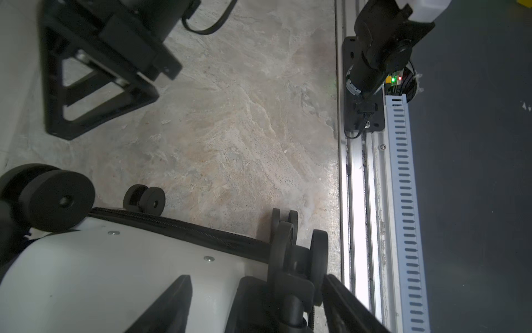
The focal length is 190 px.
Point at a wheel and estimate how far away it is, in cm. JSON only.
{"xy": [56, 199], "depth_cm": 18.0}
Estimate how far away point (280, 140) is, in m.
0.37
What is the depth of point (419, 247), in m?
0.31
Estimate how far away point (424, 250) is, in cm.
31.3
